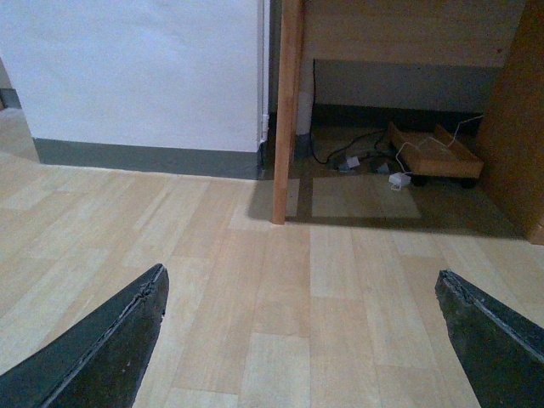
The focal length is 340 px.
### How far apart, point to point, are the floor at <280, 323> and point <397, 331> (inches)? Number only.
9.8

